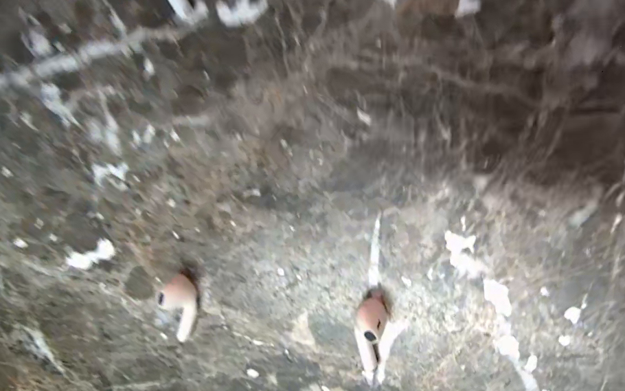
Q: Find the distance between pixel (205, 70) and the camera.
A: 20.0 cm
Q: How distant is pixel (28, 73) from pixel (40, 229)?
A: 7.0 cm
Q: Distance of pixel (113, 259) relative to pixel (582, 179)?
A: 21.2 cm
